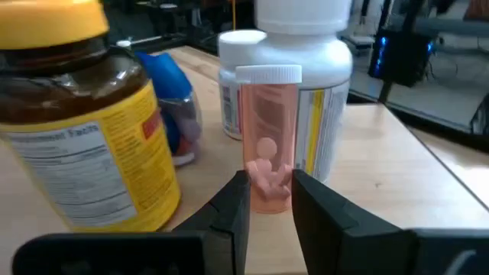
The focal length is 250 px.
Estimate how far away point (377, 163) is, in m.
0.208
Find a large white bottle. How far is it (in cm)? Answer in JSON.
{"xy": [301, 23], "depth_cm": 12.3}
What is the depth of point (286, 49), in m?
0.132
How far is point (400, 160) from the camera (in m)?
0.209
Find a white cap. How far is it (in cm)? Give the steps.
Pixel: (260, 73)
Edge pixels: (236, 74), (301, 74)
Span in the image = 301 - 236 = 65 px
True span ≈ 2.5 cm
Distance from the camera = focal length × true span / span in the image = 250 × 2.5 / 65 = 9.6 cm
